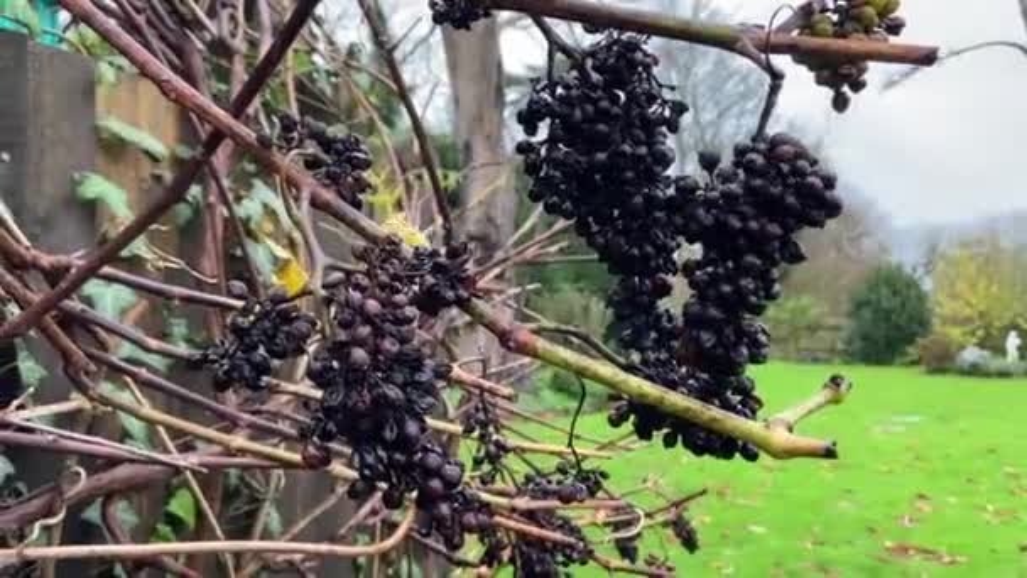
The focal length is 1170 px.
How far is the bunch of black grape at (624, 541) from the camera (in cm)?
138.7
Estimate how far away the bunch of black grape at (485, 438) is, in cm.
120.0
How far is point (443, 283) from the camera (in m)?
0.450
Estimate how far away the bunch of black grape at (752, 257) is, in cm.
51.6
